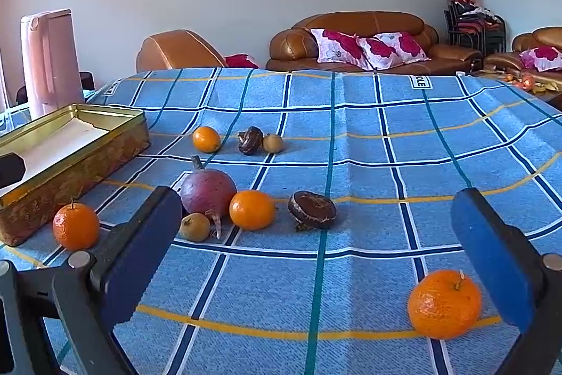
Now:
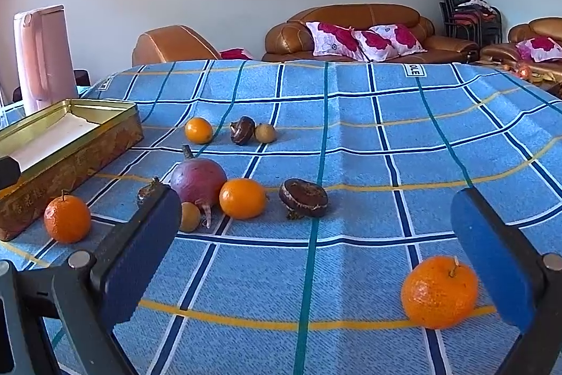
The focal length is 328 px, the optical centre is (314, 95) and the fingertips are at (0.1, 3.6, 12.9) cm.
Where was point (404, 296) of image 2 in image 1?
[410, 307]
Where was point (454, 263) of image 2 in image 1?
[460, 277]
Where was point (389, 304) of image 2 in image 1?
[395, 315]
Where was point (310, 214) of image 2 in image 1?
[318, 226]
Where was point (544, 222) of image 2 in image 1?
[546, 235]
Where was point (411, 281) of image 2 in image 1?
[417, 293]
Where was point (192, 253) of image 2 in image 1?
[201, 263]
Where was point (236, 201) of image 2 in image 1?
[246, 212]
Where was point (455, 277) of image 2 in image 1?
[460, 290]
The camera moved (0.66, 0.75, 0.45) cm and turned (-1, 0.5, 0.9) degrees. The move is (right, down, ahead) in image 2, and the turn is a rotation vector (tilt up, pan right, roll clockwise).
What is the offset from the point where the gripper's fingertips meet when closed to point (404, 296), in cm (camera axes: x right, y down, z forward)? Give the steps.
Match in image 1: (410, 307)
Lens distortion: too large to triangulate
Depth by eye ≈ 16.1 cm
Right of the camera ≈ 5.2 cm
Down from the camera ≈ 11.8 cm
From the fingertips = (right, down, depth) − fingertips = (5.2, 11.8, 16.1) − (0.1, 3.6, 12.9) = (5.1, 8.2, 3.2) cm
Between the fingers? no
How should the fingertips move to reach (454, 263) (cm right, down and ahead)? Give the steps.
Match in image 1: (460, 277)
Lens distortion: too large to triangulate
Depth by eye ≈ 16.1 cm
Right of the camera ≈ 8.2 cm
Down from the camera ≈ 9.8 cm
From the fingertips = (right, down, depth) − fingertips = (8.2, 9.8, 16.1) − (0.1, 3.6, 12.9) = (8.1, 6.2, 3.2) cm
Between the fingers? no
